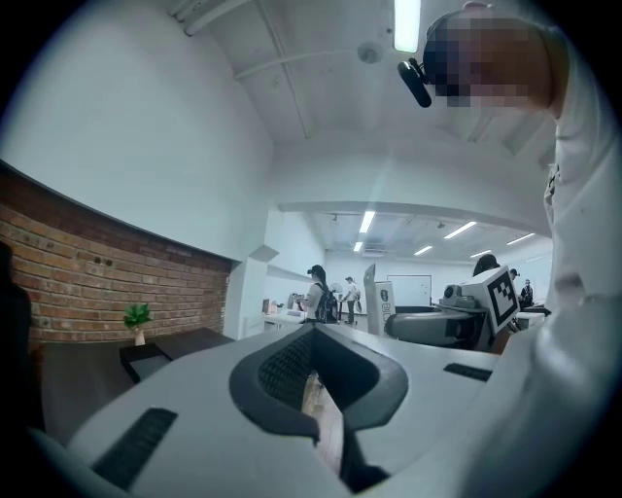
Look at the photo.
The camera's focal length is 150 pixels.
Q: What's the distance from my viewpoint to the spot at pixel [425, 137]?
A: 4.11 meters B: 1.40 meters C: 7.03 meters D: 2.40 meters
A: B
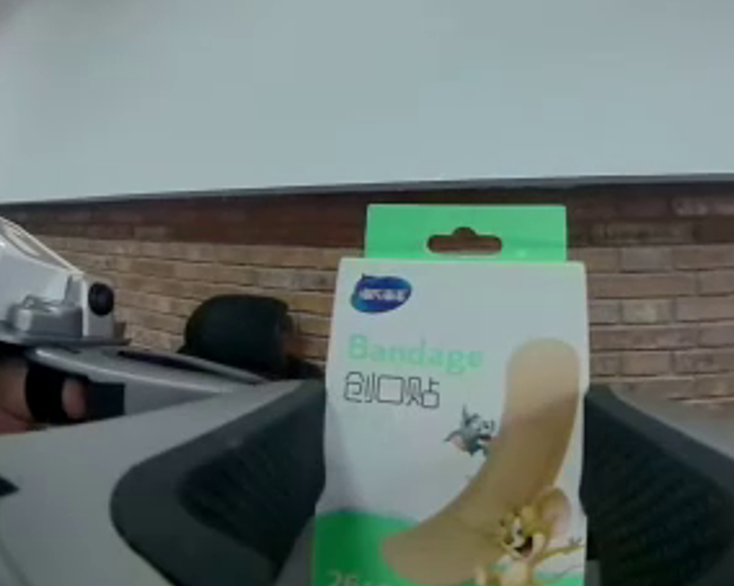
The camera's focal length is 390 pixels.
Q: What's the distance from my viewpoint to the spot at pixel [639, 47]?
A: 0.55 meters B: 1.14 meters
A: A
